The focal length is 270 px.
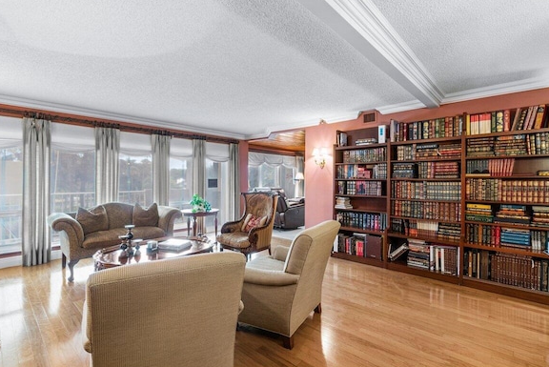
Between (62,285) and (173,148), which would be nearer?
(62,285)

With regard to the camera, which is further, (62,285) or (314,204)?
(314,204)

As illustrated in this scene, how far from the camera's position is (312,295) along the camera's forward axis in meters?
2.47

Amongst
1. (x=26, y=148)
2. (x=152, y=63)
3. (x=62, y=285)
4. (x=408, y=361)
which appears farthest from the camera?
(x=26, y=148)

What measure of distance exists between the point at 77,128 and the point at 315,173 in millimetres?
4279

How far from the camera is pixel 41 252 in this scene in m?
4.35

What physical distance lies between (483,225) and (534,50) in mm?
1982

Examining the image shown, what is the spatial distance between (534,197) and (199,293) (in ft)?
12.4

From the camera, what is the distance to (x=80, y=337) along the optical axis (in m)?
2.35

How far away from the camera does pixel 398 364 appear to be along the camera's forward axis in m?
1.99

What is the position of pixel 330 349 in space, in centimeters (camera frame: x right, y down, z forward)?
(44, 130, 216)

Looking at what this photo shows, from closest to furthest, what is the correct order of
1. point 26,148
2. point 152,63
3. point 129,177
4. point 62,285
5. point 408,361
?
point 408,361 → point 152,63 → point 62,285 → point 26,148 → point 129,177

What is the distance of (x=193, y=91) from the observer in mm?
3787

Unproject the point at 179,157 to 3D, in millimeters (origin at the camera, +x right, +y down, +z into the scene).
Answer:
(-2099, -574, 6115)

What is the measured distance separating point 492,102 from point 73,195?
21.9 ft

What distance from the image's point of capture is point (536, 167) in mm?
3240

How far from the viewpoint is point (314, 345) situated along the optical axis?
7.25ft

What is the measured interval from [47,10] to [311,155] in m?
4.24

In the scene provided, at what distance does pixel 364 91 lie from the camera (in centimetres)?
371

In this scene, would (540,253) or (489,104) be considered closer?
(540,253)

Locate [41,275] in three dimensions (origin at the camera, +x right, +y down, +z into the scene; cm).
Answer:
(-323, 127, 385)

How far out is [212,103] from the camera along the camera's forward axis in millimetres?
4326

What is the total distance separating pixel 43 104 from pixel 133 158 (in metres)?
1.66
